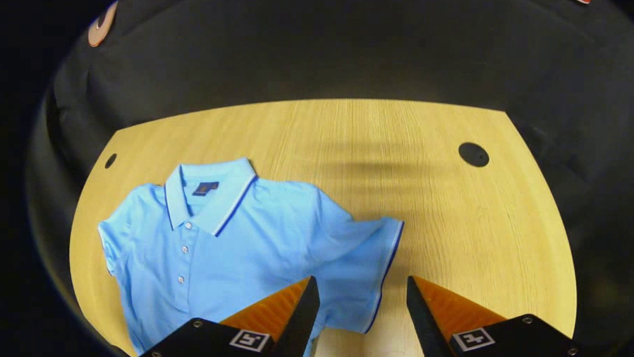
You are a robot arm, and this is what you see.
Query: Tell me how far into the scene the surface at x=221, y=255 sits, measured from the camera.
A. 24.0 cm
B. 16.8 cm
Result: A
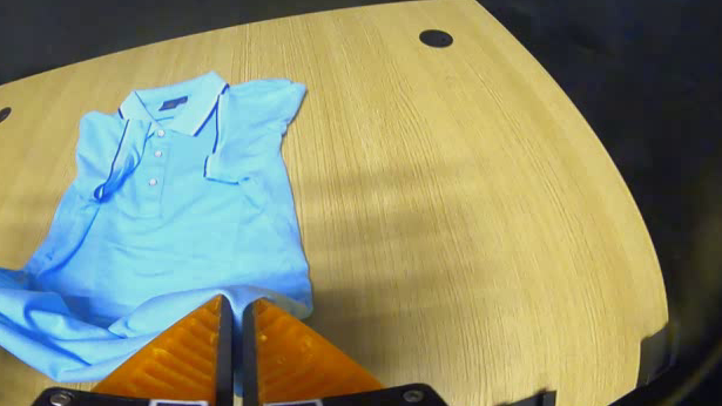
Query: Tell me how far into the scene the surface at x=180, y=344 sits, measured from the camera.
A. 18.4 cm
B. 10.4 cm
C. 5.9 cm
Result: B
